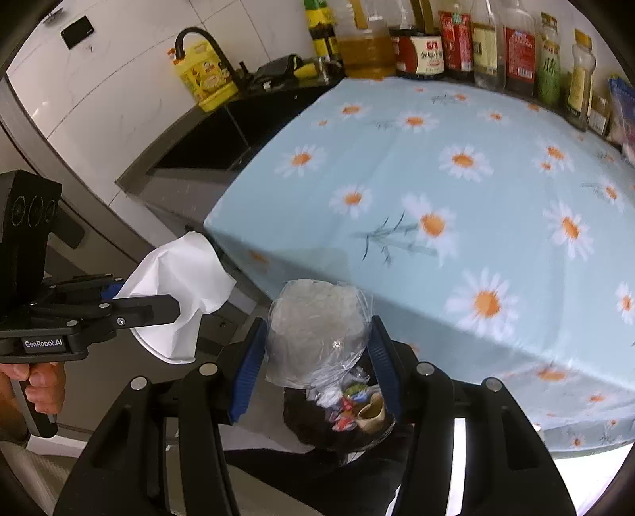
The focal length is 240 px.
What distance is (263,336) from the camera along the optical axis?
109 millimetres

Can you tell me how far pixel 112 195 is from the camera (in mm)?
489

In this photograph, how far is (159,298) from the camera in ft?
0.405

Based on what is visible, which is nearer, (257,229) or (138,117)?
(257,229)

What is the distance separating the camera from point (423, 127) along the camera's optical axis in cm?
24.7

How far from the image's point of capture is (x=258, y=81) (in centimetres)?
53.8

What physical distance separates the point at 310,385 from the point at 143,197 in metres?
0.524

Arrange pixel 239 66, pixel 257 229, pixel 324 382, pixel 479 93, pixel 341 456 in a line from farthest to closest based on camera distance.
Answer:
pixel 239 66
pixel 341 456
pixel 479 93
pixel 257 229
pixel 324 382

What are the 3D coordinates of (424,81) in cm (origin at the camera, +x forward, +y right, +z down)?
(32.4, 20.4, -33.7)

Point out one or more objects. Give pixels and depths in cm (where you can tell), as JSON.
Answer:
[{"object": "black faucet", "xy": [219, 51]}, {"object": "yellow detergent bottle", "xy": [202, 79], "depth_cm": 50.5}, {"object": "daisy tablecloth", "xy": [456, 178], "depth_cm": 19.2}, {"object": "dark sink", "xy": [206, 146], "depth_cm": 60.8}, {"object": "black-lined trash bin", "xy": [301, 428], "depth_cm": 41.4}]

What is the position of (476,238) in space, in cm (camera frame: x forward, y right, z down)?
(15.8, 12.6, -1.9)

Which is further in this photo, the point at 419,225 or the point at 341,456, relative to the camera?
the point at 341,456

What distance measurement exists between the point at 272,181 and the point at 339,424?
491 mm

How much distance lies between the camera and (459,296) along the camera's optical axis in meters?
0.143

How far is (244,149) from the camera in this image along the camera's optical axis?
0.712 meters

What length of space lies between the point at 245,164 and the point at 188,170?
1.091ft

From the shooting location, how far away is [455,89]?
288mm

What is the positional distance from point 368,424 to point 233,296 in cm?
81.6
